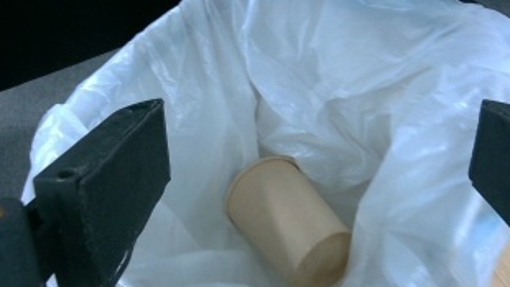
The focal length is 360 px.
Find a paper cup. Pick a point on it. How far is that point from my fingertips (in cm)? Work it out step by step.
Where the fingertips would meet: pixel (315, 113), depth: about 11.2 cm
Paper cup: pixel (282, 215), depth: about 24.2 cm
Forward = object depth - fingertip depth = 24.2 - 11.2 = 13.0 cm
Right of the fingertips: about -1.2 cm
Down from the fingertips: about 7.7 cm
Distance = sqrt(forward^2 + right^2 + down^2) = sqrt(13.0^2 + (-1.2)^2 + 7.7^2) = 15.2 cm
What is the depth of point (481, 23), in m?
0.180
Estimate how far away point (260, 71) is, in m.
0.253
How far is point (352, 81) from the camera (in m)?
0.241
